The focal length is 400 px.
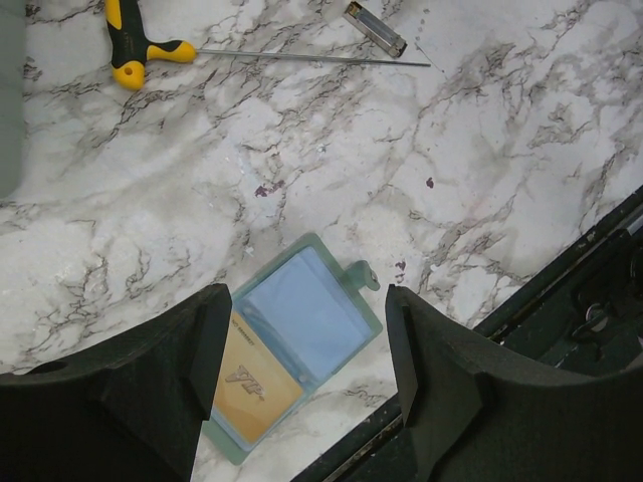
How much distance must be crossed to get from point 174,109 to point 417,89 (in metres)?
0.207

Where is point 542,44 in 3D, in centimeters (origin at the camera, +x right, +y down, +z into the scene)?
(22.1, -20.4, 39.6)

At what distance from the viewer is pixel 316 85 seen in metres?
0.321

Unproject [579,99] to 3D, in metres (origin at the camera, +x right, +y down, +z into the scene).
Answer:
(0.269, -0.155, 0.412)

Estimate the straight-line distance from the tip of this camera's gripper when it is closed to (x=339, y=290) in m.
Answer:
0.173

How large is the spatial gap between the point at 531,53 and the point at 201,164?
342 mm

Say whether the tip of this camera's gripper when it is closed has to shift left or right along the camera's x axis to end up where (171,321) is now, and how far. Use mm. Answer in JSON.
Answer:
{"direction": "left", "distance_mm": 33}

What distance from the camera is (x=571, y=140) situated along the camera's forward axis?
40.9cm

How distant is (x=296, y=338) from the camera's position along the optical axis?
0.307 m

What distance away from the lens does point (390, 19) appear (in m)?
0.341

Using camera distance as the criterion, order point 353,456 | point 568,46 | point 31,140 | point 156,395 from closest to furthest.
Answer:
1. point 156,395
2. point 31,140
3. point 353,456
4. point 568,46

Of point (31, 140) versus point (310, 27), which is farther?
point (310, 27)

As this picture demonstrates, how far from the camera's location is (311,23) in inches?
12.55

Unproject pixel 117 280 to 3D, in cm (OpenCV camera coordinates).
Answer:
(-14.6, 2.5, 27.6)

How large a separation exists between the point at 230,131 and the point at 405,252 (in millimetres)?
177

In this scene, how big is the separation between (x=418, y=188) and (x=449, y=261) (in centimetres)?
7.4

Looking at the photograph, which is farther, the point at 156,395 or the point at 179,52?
the point at 179,52

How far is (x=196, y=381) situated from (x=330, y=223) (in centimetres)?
22.7

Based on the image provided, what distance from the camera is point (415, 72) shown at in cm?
34.9

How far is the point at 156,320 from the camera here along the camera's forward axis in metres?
0.103

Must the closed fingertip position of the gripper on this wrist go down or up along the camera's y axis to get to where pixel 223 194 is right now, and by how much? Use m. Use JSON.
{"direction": "up", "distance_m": 0.058}

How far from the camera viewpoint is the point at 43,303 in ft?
0.858

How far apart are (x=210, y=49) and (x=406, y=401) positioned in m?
0.284

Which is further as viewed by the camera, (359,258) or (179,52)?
(359,258)

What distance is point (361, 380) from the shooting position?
0.336 meters

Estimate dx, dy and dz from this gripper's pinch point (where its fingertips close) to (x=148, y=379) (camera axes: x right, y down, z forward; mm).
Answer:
(-30, 9, -68)

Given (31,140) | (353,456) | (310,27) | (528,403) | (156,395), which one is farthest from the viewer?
(353,456)
